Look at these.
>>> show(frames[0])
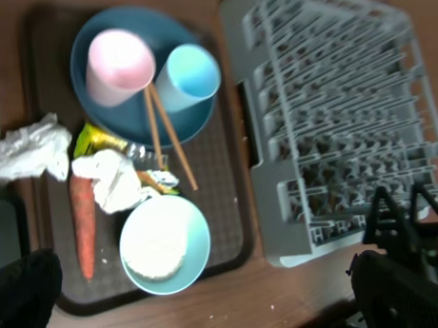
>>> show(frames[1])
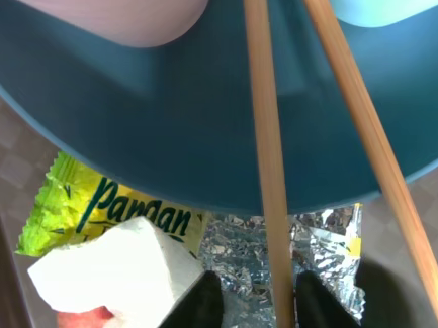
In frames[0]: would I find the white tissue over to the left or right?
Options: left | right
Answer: left
